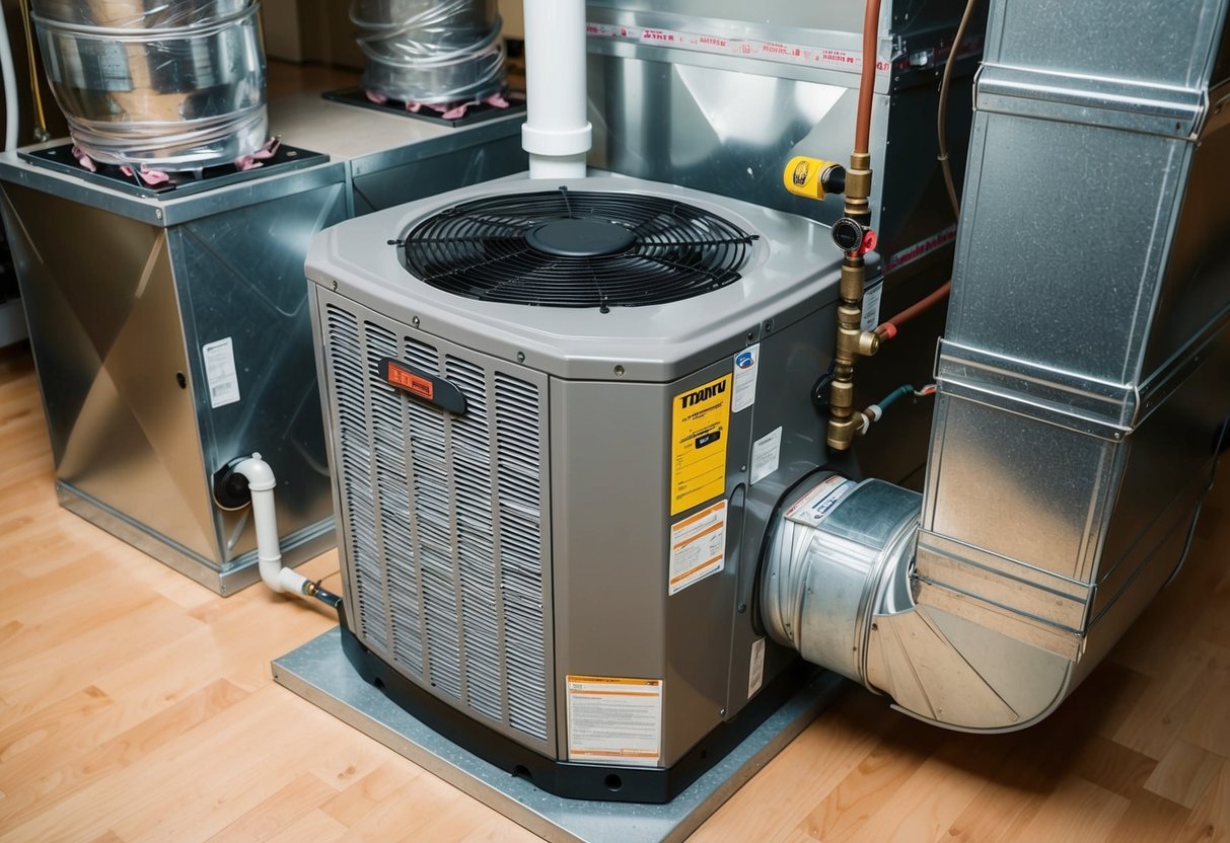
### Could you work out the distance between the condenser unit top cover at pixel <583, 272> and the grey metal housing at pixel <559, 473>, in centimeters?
33.1

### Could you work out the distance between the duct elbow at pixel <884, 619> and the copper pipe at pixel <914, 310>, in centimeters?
53.8

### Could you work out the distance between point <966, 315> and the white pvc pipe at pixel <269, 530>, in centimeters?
138.8

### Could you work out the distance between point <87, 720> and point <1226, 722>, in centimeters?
190.1

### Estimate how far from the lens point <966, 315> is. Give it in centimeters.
253.5

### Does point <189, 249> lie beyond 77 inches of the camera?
Yes.

